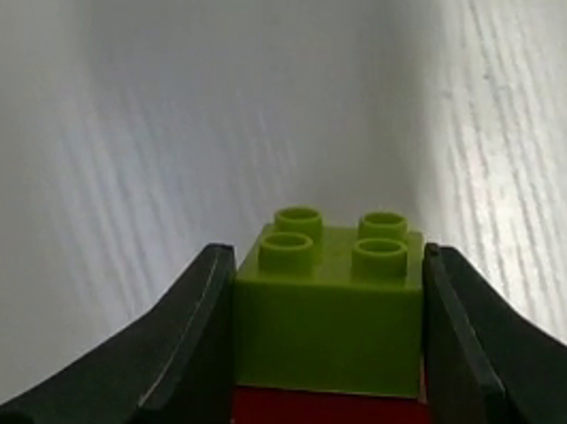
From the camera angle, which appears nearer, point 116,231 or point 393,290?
point 393,290

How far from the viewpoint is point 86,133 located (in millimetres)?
223

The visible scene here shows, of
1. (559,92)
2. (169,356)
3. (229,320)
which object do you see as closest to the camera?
(169,356)

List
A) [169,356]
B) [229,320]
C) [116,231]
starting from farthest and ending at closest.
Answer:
[116,231], [229,320], [169,356]

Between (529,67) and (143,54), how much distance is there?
98 millimetres

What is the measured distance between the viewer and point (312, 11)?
208 millimetres

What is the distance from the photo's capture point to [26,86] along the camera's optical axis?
0.221 m

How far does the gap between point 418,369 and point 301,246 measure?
0.027 metres

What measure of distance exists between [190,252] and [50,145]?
46 mm

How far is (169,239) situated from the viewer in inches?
9.04

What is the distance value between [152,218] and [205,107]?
0.111 ft

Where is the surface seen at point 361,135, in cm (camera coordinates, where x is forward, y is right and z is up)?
(21.6, 2.0, 2.0)

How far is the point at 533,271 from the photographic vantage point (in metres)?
0.223

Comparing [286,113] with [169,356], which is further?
[286,113]

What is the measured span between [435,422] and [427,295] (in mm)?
19

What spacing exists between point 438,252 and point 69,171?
0.123 meters

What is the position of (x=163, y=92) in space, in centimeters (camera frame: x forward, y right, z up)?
(21.8, -3.1, 3.1)

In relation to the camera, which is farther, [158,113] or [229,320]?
[158,113]

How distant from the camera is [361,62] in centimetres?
21.0

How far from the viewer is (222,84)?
0.216 m

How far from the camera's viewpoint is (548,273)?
8.76 inches

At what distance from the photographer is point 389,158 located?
0.217 meters

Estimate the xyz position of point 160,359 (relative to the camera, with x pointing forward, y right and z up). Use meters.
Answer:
(0.094, -0.013, -0.016)
